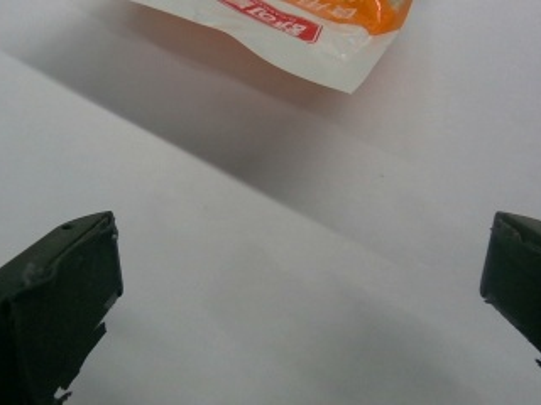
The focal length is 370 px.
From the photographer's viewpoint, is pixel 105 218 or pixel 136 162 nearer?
pixel 105 218

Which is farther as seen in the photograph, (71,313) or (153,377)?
(153,377)

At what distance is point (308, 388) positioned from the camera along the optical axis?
0.12 meters

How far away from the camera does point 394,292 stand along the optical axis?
0.446 ft

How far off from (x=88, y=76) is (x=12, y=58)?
0.135 feet

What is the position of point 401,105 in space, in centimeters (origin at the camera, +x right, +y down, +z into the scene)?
(6.3, -4.7, 17.7)

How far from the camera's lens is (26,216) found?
5.58 inches

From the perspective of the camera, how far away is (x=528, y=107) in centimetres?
18.2

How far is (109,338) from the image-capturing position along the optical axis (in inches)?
4.86

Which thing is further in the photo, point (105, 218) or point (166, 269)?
point (166, 269)

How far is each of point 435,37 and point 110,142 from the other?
17.9cm

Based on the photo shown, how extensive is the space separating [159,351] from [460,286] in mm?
111

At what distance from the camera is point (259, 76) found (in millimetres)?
182

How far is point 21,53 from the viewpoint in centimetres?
18.2

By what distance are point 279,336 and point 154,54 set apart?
14.9cm

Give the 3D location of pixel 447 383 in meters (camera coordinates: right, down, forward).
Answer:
(0.059, 0.061, 0.123)

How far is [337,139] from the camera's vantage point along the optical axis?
0.17 metres
